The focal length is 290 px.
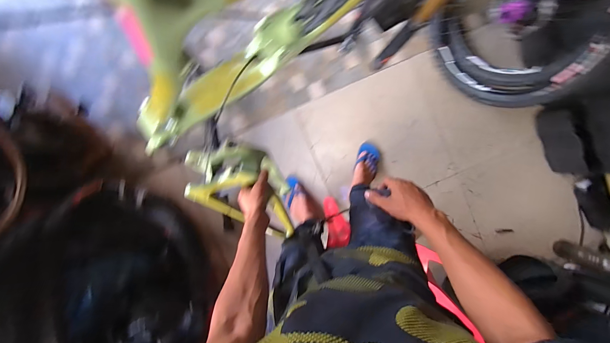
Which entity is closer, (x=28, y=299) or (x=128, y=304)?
(x=28, y=299)

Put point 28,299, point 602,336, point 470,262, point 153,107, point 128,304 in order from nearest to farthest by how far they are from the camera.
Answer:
point 470,262, point 153,107, point 28,299, point 128,304, point 602,336

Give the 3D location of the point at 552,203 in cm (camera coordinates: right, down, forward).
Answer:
(121.0, 15.6, 141.8)

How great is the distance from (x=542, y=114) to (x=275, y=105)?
1220 millimetres

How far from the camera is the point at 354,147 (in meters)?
1.375

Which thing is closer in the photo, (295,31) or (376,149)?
(295,31)

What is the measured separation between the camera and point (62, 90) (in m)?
1.255

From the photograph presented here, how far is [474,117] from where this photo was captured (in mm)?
1360

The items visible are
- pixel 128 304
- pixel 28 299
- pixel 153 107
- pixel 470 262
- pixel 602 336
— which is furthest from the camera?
pixel 602 336

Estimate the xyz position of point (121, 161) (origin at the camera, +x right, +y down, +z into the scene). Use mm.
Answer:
(-836, -44, 1318)

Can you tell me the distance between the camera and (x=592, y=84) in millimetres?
1080

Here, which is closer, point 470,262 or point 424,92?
point 470,262

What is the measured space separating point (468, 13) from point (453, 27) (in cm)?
12.3

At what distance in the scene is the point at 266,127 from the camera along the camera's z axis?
131.0 cm

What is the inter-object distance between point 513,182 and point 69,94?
6.899ft

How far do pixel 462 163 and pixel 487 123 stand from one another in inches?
8.77

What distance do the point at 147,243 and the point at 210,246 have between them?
349 mm

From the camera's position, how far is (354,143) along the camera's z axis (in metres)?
1.372

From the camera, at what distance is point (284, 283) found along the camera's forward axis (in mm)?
598

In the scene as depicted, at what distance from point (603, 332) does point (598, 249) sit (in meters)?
0.427

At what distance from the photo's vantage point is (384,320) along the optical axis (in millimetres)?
323

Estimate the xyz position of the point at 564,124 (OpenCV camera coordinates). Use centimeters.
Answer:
(108.6, -19.7, 121.3)

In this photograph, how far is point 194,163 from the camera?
2.374 ft
